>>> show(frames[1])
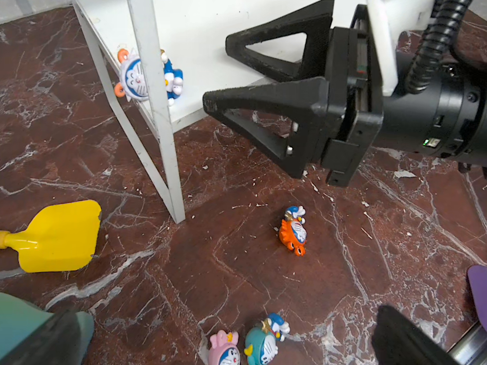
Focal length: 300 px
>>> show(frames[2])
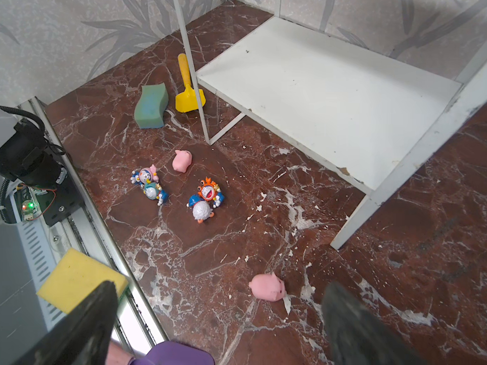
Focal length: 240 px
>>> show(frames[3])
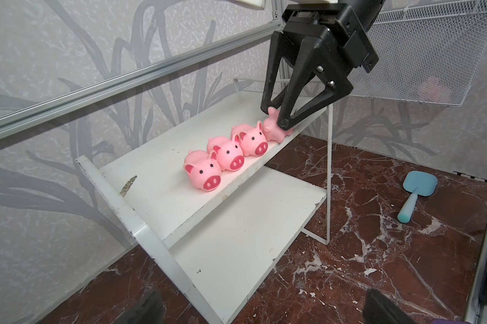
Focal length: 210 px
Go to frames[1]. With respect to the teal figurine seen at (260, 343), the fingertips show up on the left side of the frame.
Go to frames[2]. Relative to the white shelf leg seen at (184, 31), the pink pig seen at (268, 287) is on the right in the image.
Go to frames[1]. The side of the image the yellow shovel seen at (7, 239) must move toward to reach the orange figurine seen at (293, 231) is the right.
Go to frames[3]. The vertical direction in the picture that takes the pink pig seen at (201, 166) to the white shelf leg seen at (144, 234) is down.
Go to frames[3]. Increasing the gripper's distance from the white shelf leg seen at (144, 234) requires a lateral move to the right.
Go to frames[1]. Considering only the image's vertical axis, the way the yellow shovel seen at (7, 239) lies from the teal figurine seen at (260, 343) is up.
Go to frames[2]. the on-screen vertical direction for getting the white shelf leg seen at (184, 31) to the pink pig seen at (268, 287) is down
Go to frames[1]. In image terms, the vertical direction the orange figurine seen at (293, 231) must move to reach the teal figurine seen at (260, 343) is down.
